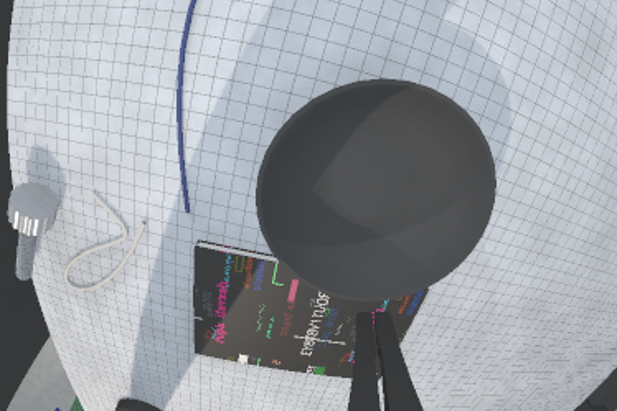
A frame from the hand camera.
required lateral move for the bowl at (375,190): right
the bolt lateral offset from the fingertips: left by 0.26 m
the book horizontal side vs hand: left
jaw tips to the book forward along the gripper's pointing direction: 0.14 m
required lateral move for the spot at (249,304): left
